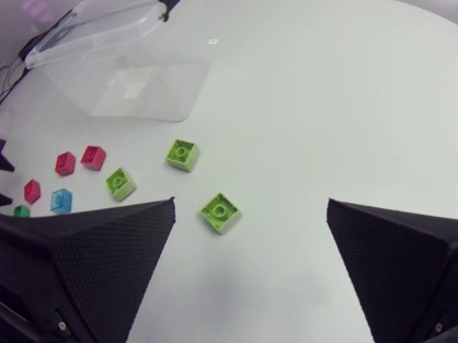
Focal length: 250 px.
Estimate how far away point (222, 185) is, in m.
0.293
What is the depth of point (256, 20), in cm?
49.3
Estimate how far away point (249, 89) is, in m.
0.376
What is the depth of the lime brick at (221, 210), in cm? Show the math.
True size ≈ 3.5 cm
Edges: (209, 224), (231, 201)
Apparent size = √((231 - 209)² + (224 - 201)²) = 32 px
Distance = focal length × true size / apparent size = 250 × 3.5 / 32 = 27.3 cm
